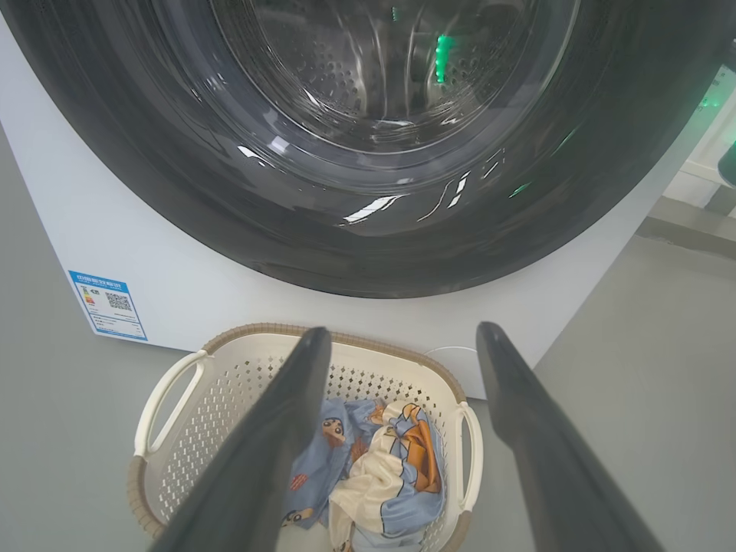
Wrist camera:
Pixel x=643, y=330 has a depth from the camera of 78.7 cm.
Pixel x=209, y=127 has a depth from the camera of 33.4 cm.
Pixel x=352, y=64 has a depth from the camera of 33.4 cm.
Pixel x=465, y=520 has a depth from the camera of 31.0 cm.
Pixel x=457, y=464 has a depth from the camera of 36.7 cm.
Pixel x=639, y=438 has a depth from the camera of 56.4 cm.
